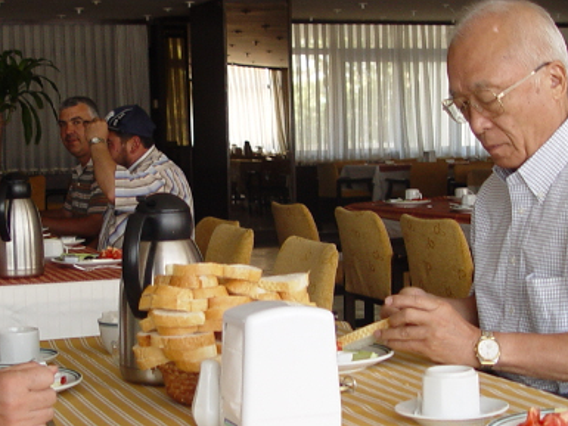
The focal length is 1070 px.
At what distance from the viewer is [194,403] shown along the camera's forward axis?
156 cm

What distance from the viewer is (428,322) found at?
1.86 meters

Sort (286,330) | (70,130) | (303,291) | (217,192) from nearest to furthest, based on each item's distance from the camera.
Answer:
(286,330) → (303,291) → (70,130) → (217,192)

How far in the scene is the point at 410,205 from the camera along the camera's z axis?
681 cm

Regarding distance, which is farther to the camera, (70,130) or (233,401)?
(70,130)

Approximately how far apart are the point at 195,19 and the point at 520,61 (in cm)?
1249

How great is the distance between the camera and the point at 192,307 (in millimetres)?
1665

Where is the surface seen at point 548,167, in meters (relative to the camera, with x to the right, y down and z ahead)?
(0.50, -0.09, 2.12)

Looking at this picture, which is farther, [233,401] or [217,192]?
[217,192]

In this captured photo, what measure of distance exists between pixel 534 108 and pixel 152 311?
0.86 m

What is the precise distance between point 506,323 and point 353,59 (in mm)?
15399

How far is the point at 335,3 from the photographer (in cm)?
1466

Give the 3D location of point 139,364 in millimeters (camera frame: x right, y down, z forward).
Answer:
(-243, 256, 1786)

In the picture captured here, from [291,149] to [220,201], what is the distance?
43.8 inches

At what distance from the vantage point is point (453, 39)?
7.22 feet

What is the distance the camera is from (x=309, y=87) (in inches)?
672

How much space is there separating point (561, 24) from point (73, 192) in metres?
13.7

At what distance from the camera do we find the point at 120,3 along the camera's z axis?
13921 millimetres

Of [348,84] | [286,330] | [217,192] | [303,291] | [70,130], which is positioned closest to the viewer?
[286,330]

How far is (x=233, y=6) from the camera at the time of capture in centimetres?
1333

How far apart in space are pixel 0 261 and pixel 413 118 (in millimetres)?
14501

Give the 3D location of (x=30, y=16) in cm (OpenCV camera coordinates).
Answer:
(-361, -279, 1510)

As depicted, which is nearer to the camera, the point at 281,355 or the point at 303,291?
the point at 281,355
